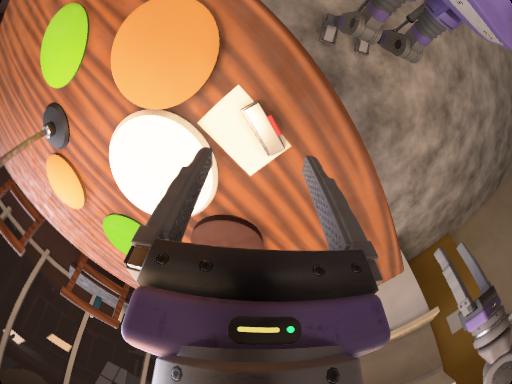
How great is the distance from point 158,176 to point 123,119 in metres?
0.129

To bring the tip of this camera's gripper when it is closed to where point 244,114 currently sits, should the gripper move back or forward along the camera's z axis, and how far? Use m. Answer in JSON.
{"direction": "forward", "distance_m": 0.107}

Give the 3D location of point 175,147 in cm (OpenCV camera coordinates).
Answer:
(-13.3, -7.4, 29.3)

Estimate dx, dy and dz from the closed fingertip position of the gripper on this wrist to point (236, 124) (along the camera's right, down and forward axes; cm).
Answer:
(-3.2, -7.6, 11.9)

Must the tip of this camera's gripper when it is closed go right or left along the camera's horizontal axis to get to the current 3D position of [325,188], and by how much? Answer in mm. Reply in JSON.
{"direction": "right", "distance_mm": 44}

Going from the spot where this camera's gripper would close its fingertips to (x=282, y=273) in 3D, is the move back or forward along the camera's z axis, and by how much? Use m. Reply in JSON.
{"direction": "back", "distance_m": 0.109}

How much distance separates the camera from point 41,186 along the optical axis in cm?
35.5

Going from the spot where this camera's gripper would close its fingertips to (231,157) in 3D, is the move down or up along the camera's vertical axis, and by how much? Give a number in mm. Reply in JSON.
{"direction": "up", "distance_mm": 30}

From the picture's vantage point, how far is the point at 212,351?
3.0 centimetres

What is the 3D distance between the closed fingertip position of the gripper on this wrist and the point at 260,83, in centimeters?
15.4

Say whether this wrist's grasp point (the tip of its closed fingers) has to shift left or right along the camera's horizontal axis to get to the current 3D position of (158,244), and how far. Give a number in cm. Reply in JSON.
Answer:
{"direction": "left", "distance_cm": 3.7}

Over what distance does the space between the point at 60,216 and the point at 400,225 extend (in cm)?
236.6

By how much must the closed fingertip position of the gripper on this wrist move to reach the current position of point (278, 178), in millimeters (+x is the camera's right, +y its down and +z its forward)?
(38, 4, 177)

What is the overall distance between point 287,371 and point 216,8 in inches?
13.26

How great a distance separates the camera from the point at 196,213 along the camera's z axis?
380 mm

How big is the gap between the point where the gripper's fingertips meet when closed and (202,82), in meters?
0.164

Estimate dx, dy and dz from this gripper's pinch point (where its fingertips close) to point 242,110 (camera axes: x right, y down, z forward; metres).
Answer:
(-0.022, -0.094, 0.103)

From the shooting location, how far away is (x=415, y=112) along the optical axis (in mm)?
883
